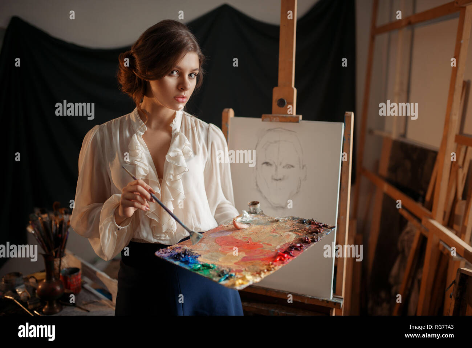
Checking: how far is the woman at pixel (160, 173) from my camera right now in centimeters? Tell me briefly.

The depth of the woman at pixel (160, 173) is 129 centimeters.

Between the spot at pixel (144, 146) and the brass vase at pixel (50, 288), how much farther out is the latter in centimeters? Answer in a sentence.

Taking the spot at pixel (144, 146) as the reference, the brass vase at pixel (50, 288) is farther away by 35 centimeters.

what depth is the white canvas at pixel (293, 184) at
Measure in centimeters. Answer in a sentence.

The scene depth at the white canvas at pixel (293, 184) is 166 centimeters.

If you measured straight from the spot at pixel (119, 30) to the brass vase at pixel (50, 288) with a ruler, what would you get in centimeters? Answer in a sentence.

Taking depth into account, the spot at pixel (119, 30) and the brass vase at pixel (50, 288) are 106 centimeters apart.

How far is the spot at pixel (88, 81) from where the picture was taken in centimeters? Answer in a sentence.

Seen from the camera, the spot at pixel (88, 81) lies at a depth of 211 centimeters.

